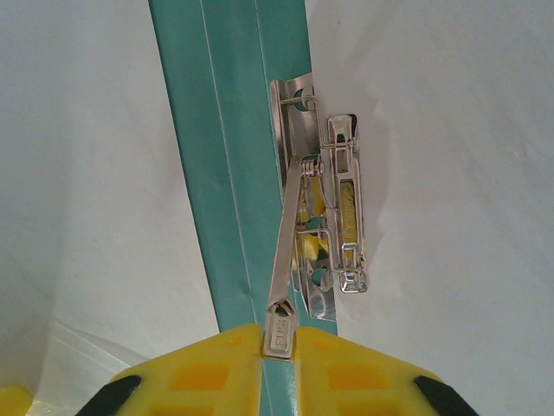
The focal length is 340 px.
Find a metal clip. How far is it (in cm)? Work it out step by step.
Pixel: (327, 255)
Edge pixels: (309, 73), (335, 318)
Apparent span = sqrt((335 - 309)^2 + (318 - 73)^2) = 246 px
Real span: about 9.8 cm
Distance from the camera = focal length * real span / apparent span = 340 * 9.8 / 246 = 13.5 cm
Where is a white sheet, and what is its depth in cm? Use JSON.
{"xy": [447, 81], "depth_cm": 11.6}
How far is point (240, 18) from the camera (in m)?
0.121
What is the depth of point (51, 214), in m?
0.158
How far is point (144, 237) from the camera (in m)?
0.153
